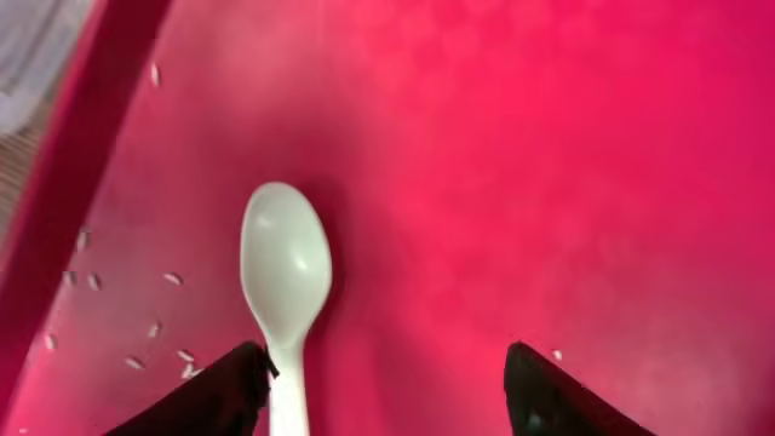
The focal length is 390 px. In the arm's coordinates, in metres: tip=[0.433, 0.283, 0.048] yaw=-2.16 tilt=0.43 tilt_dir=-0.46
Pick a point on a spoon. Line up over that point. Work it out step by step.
Spoon: at (286, 254)
Going straight down, the gripper lands at: (392, 309)
Offset right in the image ≈ -0.038 m
Offset up in the image ≈ 0.020 m
Image right, in the arm's axes = (cos(yaw), sin(yaw)) = (cos(-2.16), sin(-2.16)) = (-0.556, -0.831)
Image up, in the arm's axes = (-sin(yaw), cos(yaw)) = (0.831, -0.556)
Move = offset right * image right + offset up * image up = -0.038 * (-0.556, -0.831) + 0.020 * (0.831, -0.556) = (0.038, 0.020) m
New position = tip + move = (0.433, 0.283) + (0.038, 0.020) = (0.471, 0.303) m
Length of the move = sqrt(0.038^2 + 0.020^2) = 0.043 m
Lined up already (within 0.02 m)? 0.043 >= 0.02, so no
